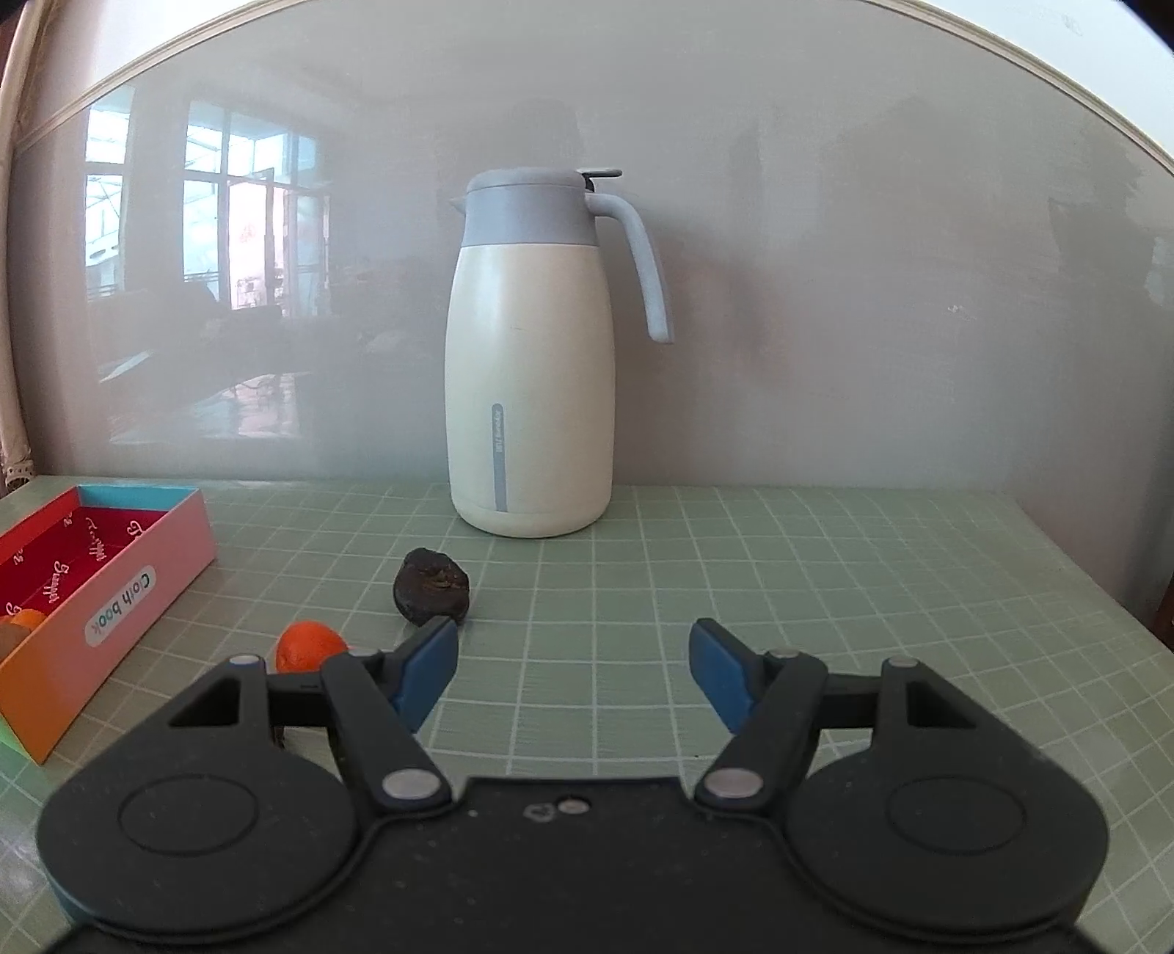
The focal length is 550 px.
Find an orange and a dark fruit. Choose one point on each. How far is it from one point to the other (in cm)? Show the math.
Orange: pixel (309, 646), depth ≈ 23.4 cm
Dark fruit: pixel (433, 586), depth ≈ 30.5 cm
Gap across the image ≈ 5.0 cm
Depth gap = 30.5 − 23.4 = 7.1 cm
Total distance = √(gap across the image² + depth gap²) = √(5.0² + 7.1²) = 8.7 cm
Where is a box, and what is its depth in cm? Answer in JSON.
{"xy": [139, 588], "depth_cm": 26.3}
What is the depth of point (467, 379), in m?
0.38
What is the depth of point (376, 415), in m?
0.51
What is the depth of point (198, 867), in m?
0.04
